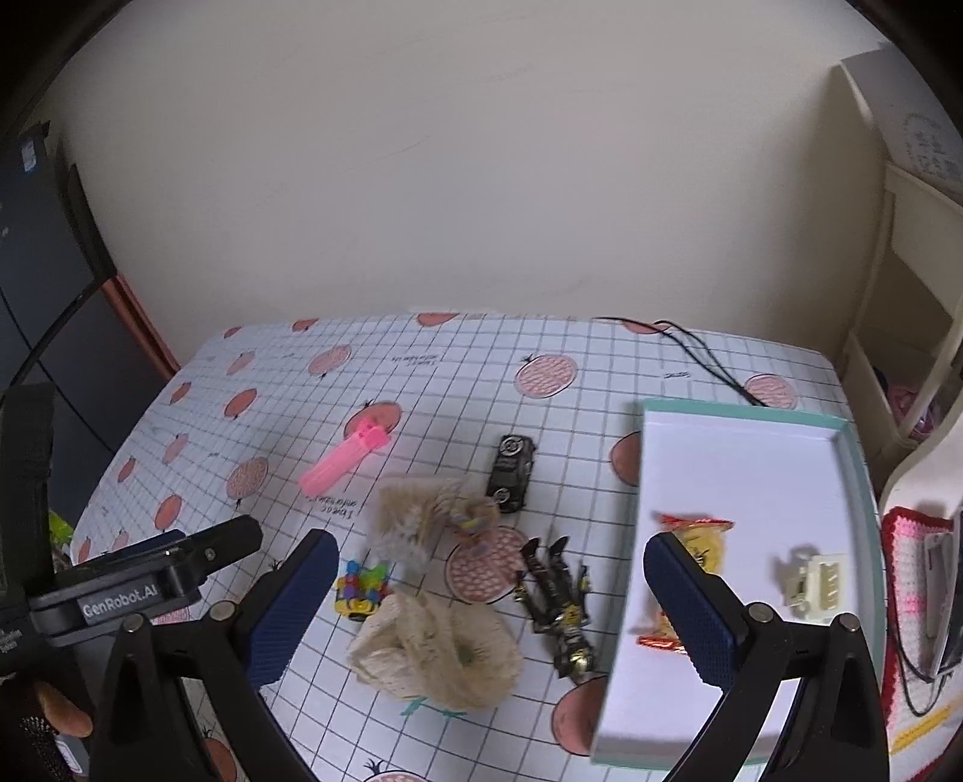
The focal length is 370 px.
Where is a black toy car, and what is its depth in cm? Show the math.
Pixel: (510, 476)
Opposite edges: (501, 512), (519, 435)
Apparent span = sqrt((519 - 501)^2 + (512 - 435)^2) = 79 px
True span ≈ 7.0 cm
Depth = focal length * true span / apparent span = 370 * 7.0 / 79 = 32.8 cm
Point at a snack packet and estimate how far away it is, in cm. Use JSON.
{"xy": [700, 536], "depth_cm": 22.2}
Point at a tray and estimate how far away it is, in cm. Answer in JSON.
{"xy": [783, 473], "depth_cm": 25.4}
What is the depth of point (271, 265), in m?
0.62
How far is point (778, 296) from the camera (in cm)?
36.7
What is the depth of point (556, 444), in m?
0.33
